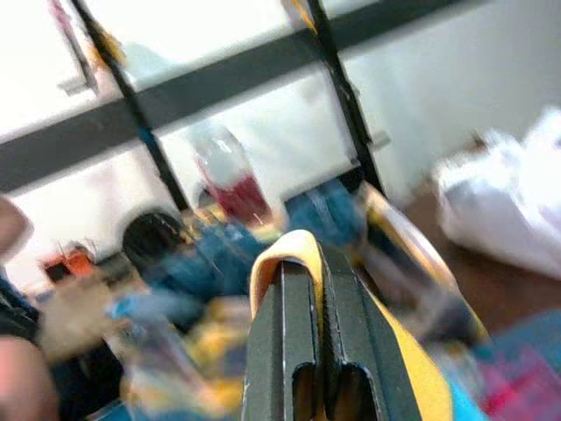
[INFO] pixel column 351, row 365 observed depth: 63 mm.
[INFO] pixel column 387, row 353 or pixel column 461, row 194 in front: Pixel column 387, row 353.
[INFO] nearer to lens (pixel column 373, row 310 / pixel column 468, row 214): Pixel column 373, row 310.
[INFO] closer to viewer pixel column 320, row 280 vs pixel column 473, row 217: Pixel column 320, row 280.
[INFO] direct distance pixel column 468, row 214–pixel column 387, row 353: 442 mm.
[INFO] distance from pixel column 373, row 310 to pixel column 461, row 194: 424 mm.
